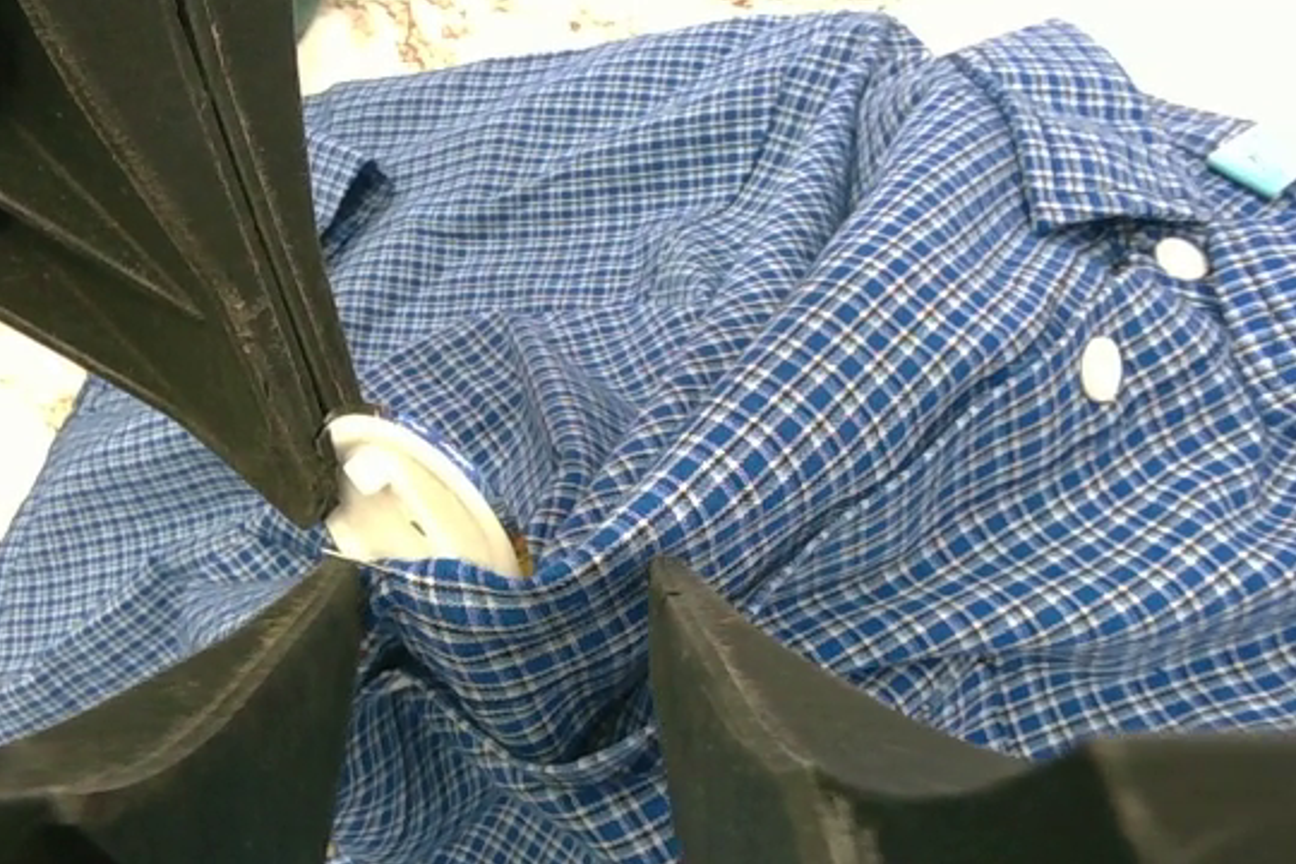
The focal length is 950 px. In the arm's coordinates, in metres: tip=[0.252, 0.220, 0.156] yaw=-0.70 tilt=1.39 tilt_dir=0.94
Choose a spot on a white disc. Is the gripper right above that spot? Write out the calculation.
White disc: at (409, 505)
Going straight down, the gripper lands at: (500, 580)
Offset right in the picture ≈ -0.006 m
Offset up in the picture ≈ 0.007 m
Picture right, in the arm's axes = (cos(yaw), sin(yaw)) = (cos(-0.70), sin(-0.70)) = (0.765, -0.644)
Picture up, in the arm's axes = (-sin(yaw), cos(yaw)) = (0.644, 0.765)
Move = offset right × picture right + offset up × picture up = -0.006 × (0.765, -0.644) + 0.007 × (0.644, 0.765) = (0.000, 0.009) m
New position = tip + move = (0.252, 0.220) + (0.000, 0.009) = (0.252, 0.229) m
Distance to move = √(0.000² + 0.009²) = 0.009 m
Lined up (within 0.02 m)? 0.009 < 0.02, so yes
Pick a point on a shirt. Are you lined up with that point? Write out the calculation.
Shirt: at (774, 428)
Going straight down, the gripper lands at: (500, 580)
Offset right in the picture ≈ 0.044 m
Offset up in the picture ≈ 0.029 m
Picture right, in the arm's axes = (cos(yaw), sin(yaw)) = (cos(-0.70), sin(-0.70)) = (0.765, -0.644)
Picture up, in the arm's axes = (-sin(yaw), cos(yaw)) = (0.644, 0.765)
Move = offset right × picture right + offset up × picture up = 0.044 × (0.765, -0.644) + 0.029 × (0.644, 0.765) = (0.052, -0.006) m
New position = tip + move = (0.252, 0.220) + (0.052, -0.006) = (0.304, 0.214) m
Distance to move = √(0.052² + (-0.006)²) = 0.052 m
Lined up (within 0.02 m)? 0.052 ≥ 0.02, so no
